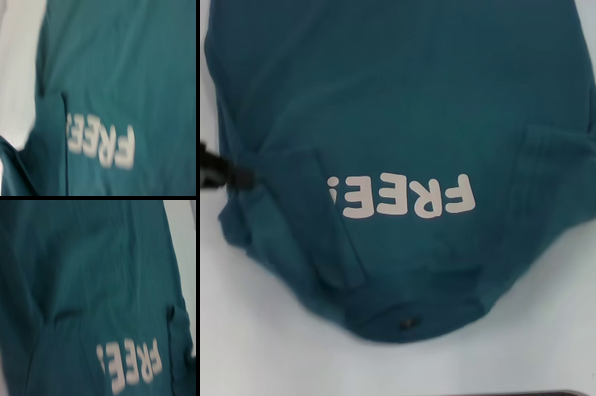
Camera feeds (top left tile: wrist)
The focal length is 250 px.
- Depth of the shirt located at <152, 61> from the viewer (centimetres)? Just the number.
= 33
- Report the depth value at pixel <67, 114>. Answer in centimetres. Just the number.
= 46
- How far away does pixel <21, 75> sit from the point where this was shot (centimetres)? Just the number.
= 71
